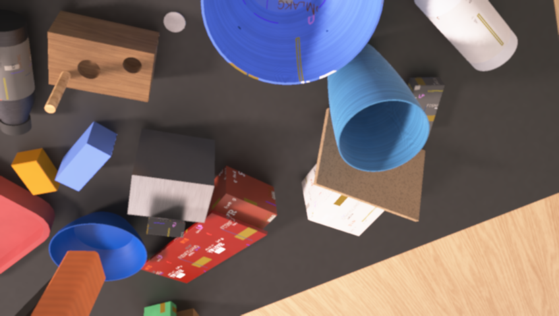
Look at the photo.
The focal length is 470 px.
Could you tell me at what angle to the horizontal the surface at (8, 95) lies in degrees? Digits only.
15
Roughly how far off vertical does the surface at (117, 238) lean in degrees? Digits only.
90
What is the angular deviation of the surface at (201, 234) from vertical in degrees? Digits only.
75
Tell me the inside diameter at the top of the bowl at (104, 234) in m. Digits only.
0.12
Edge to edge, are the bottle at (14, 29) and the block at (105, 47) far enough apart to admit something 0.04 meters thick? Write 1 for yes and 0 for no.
0
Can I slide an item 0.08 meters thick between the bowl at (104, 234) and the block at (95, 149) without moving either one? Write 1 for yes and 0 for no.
0
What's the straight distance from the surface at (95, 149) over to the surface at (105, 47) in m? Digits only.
0.13
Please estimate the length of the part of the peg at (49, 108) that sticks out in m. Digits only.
0.06
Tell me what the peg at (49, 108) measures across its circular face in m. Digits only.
0.01
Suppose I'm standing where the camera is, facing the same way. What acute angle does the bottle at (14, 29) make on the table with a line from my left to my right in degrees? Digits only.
77
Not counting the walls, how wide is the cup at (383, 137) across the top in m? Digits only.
0.08
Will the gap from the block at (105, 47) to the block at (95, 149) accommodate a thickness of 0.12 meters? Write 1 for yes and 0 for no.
0
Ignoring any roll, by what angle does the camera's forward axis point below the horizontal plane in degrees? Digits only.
48
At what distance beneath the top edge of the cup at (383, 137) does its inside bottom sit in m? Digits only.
0.13
